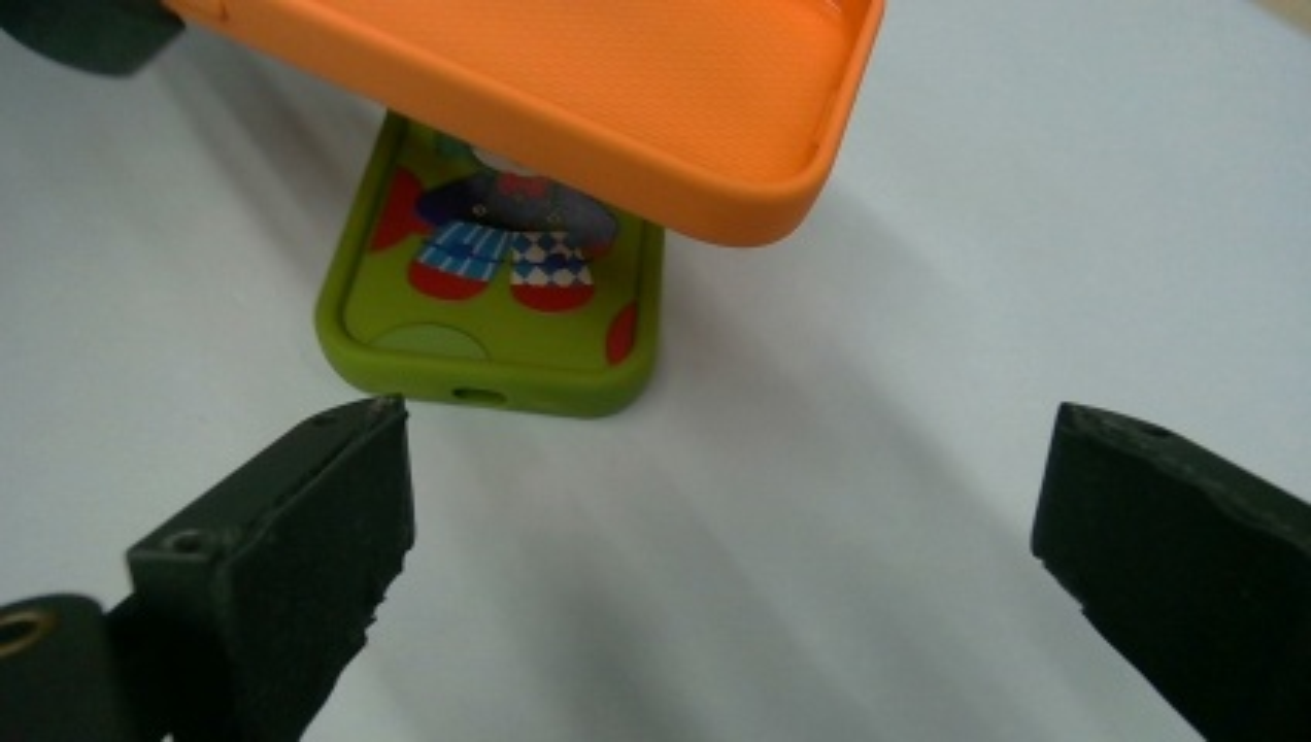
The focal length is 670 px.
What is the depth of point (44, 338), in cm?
14.8
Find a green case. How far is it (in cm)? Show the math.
Location: (490, 332)
Edges: (340, 238), (656, 355)
Apparent size = √((656 - 340)² + (355 - 238)²) = 337 px
True size ≈ 7.8 cm
Depth = focal length × true size / apparent size = 670 × 7.8 / 337 = 15.5 cm
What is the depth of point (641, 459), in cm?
15.0
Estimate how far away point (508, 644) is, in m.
0.129
